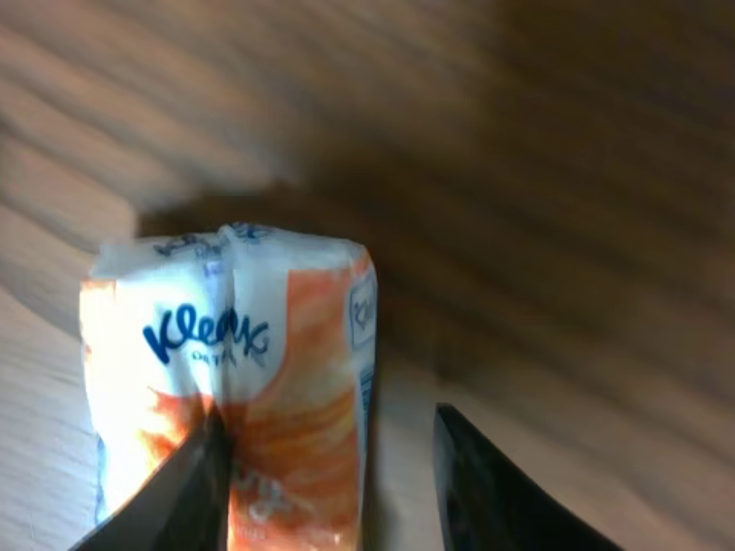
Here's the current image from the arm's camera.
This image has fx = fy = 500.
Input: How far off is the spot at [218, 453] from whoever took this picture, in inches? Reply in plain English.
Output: Somewhere near 3.3 in.
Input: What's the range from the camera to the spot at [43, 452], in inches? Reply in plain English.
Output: I'd estimate 4.3 in.
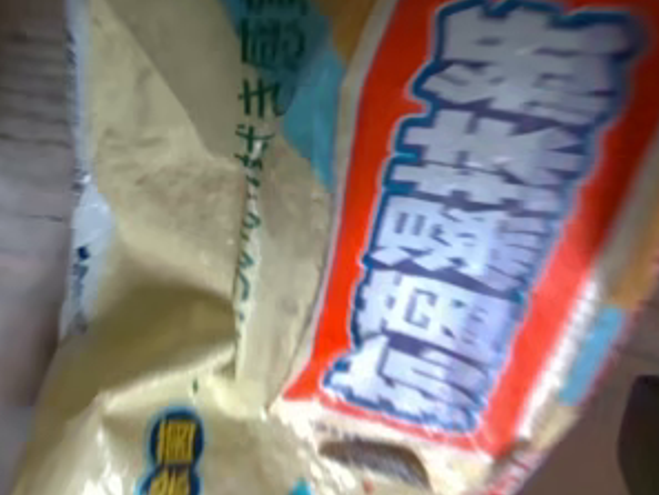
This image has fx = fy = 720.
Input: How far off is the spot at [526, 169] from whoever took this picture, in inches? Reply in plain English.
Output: Somewhere near 4.2 in.
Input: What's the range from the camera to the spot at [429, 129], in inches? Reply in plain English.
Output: I'd estimate 4.0 in.
